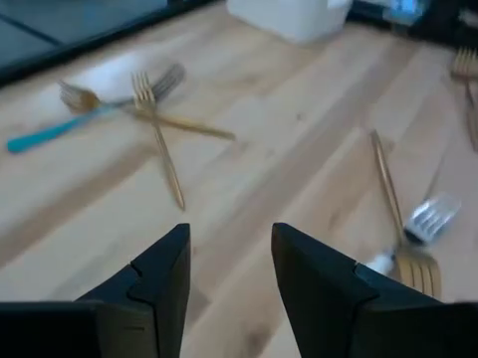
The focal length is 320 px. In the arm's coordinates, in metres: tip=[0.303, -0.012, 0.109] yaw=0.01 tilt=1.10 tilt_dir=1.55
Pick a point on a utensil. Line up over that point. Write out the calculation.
Utensil: at (144, 95)
Where the gripper would land: (208, 349)
Gap right in the image ≈ -0.072 m
Gap up in the image ≈ 0.270 m
Image right, in the arm's axes = (cos(yaw), sin(yaw)) = (cos(0.01), sin(0.01)) = (1.000, 0.010)
Image up, in the arm's axes = (-sin(yaw), cos(yaw)) = (-0.010, 1.000)
Move = gap right · image right + gap up · image up = -0.072 · (1.000, 0.010) + 0.270 · (-0.010, 1.000) = (-0.075, 0.269) m
New position = tip + move = (0.303, -0.012) + (-0.075, 0.269) = (0.228, 0.257) m
Length of the move = √((-0.075)² + 0.269²) = 0.279 m
Lined up already (within 0.02 m)? 0.279 ≥ 0.02, so no
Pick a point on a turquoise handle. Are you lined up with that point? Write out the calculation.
Turquoise handle: at (18, 144)
Where the gripper would land: (208, 349)
Gap right in the image ≈ -0.190 m
Gap up in the image ≈ 0.188 m
Image right, in the arm's axes = (cos(yaw), sin(yaw)) = (cos(0.01), sin(0.01)) = (1.000, 0.010)
Image up, in the arm's axes = (-sin(yaw), cos(yaw)) = (-0.010, 1.000)
Move = gap right · image right + gap up · image up = -0.190 · (1.000, 0.010) + 0.188 · (-0.010, 1.000) = (-0.192, 0.186) m
New position = tip + move = (0.303, -0.012) + (-0.192, 0.186) = (0.111, 0.174) m
Length of the move = √((-0.192)² + 0.186²) = 0.267 m
Lined up (within 0.02 m)? 0.267 ≥ 0.02, so no
